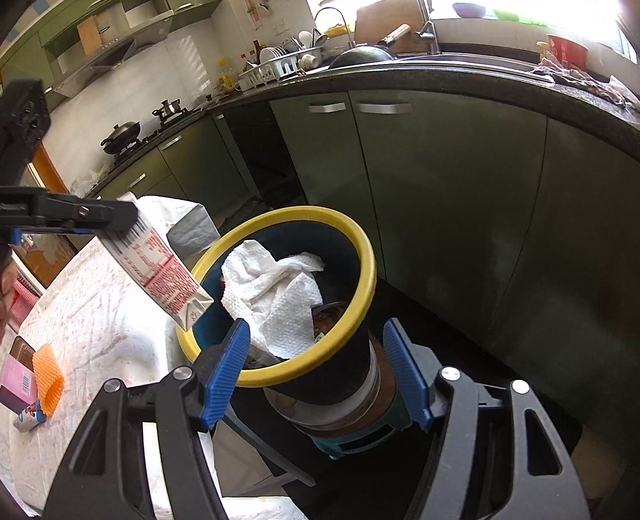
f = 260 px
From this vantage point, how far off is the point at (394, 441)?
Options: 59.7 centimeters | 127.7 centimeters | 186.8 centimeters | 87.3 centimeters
59.7 centimeters
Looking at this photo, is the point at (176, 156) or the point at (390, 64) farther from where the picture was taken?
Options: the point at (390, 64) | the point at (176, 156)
the point at (176, 156)
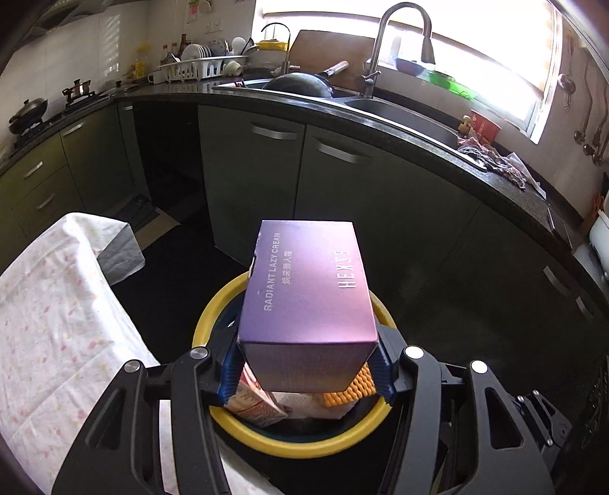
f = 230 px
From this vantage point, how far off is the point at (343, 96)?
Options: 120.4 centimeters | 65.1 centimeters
65.1 centimeters
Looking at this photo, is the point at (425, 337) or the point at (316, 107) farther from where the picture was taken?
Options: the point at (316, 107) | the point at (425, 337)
the point at (425, 337)
